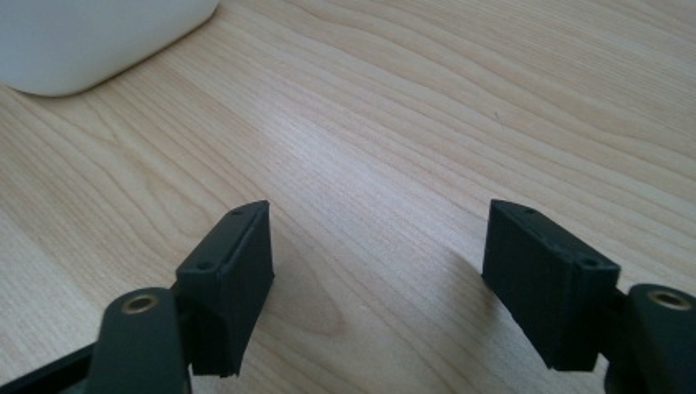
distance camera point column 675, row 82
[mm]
approximately 157mm

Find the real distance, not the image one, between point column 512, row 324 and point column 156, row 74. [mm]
approximately 162mm

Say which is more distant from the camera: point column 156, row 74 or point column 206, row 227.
point column 156, row 74

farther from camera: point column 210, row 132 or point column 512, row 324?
point column 210, row 132

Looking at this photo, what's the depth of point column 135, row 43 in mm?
approximately 143mm

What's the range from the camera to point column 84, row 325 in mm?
approximately 96mm

